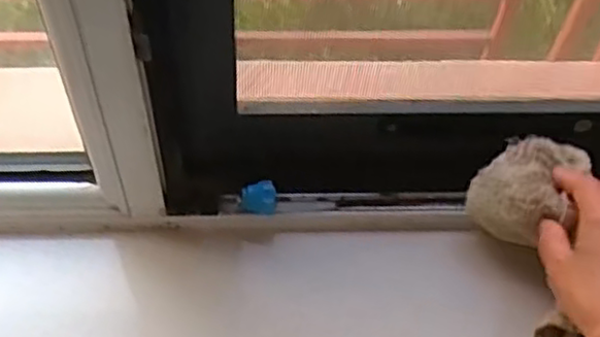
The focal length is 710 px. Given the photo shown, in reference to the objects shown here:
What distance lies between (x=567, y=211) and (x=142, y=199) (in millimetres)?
306

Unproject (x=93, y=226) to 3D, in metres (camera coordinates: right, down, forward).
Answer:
(-0.165, 0.046, 0.554)

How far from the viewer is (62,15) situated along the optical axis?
15.14 inches

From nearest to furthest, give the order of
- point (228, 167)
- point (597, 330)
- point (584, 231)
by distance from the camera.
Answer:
point (597, 330) < point (584, 231) < point (228, 167)

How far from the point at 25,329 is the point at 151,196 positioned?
0.135m

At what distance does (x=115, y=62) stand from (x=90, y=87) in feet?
0.092

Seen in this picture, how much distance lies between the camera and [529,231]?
0.521m

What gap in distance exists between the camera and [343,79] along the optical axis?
2.317ft

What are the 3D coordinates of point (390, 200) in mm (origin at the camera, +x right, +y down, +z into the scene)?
(72, 26, 574)

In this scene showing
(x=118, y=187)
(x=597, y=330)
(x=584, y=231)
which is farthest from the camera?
(x=118, y=187)

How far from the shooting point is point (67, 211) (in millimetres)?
554

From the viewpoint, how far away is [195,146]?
1.894ft

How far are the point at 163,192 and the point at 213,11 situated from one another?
149 mm

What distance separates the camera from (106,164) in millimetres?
496

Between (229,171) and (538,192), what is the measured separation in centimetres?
26.5

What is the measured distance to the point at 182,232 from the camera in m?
0.564

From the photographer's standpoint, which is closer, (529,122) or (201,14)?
(201,14)

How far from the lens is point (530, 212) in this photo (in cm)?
52.1

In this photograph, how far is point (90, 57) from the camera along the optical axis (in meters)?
0.410

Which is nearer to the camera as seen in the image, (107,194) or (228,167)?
(107,194)

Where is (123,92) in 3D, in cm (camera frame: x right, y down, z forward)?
(-11.0, -4.7, 43.6)

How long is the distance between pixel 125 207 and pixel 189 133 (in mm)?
76

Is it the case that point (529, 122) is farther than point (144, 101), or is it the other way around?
point (529, 122)
